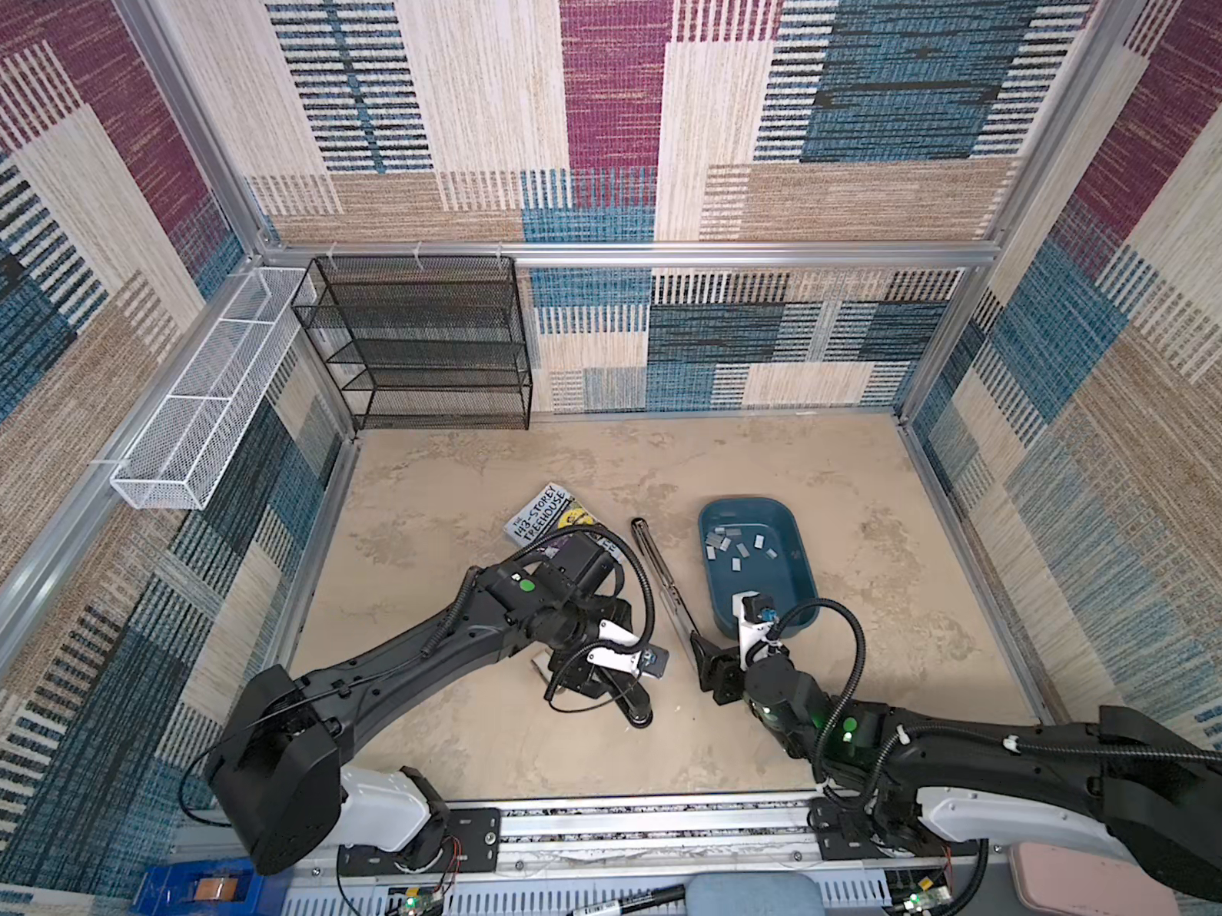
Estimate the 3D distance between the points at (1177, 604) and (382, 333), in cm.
124.4
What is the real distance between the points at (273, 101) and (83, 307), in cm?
37.9
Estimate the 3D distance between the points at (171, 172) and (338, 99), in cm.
24.2
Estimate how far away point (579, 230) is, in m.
0.957
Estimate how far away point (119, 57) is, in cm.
69.2
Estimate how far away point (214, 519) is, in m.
0.848
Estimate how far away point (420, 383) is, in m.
1.180
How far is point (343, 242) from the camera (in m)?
0.953
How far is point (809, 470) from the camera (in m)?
1.135
